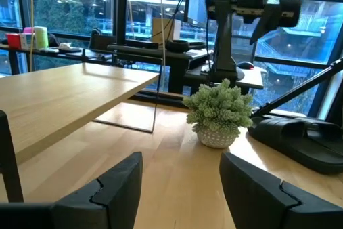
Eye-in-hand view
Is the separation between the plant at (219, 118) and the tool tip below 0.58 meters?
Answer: yes
